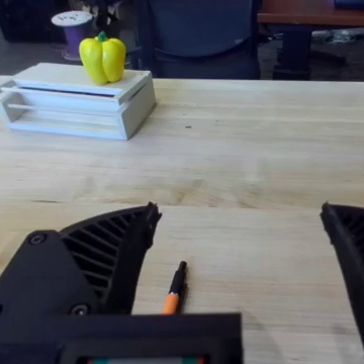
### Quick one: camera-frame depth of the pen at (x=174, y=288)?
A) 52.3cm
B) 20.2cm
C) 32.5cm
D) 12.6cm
C

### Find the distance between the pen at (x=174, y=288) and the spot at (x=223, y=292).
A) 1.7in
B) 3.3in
A

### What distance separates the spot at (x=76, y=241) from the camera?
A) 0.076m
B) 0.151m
B

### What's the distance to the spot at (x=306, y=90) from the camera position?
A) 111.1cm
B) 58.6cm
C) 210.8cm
B

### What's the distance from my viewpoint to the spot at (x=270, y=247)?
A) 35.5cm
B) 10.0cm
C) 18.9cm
A

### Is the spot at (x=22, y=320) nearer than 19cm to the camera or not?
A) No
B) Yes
B

